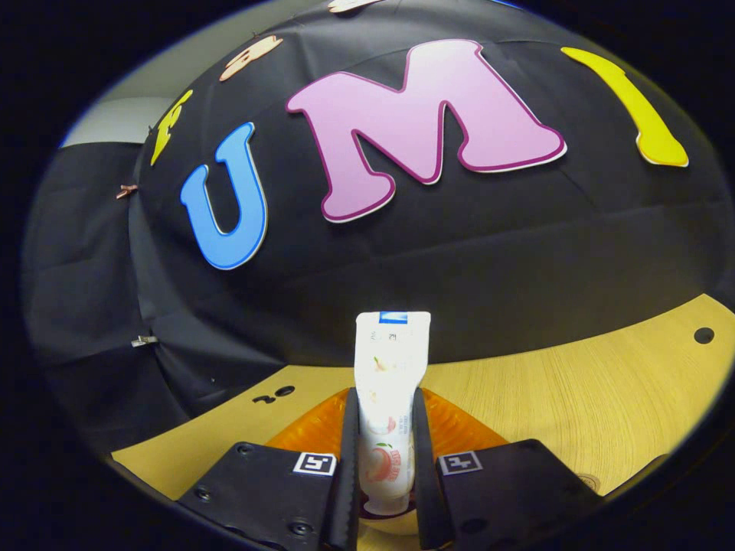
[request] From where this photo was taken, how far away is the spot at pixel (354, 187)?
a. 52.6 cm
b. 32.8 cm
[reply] b
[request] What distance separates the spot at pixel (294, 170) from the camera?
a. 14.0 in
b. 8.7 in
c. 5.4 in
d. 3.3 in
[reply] a
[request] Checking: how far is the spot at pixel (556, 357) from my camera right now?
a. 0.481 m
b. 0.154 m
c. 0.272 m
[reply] c
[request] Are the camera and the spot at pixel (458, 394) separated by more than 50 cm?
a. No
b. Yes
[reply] a
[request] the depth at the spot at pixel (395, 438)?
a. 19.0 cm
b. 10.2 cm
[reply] b
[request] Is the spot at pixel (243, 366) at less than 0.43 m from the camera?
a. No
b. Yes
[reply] a
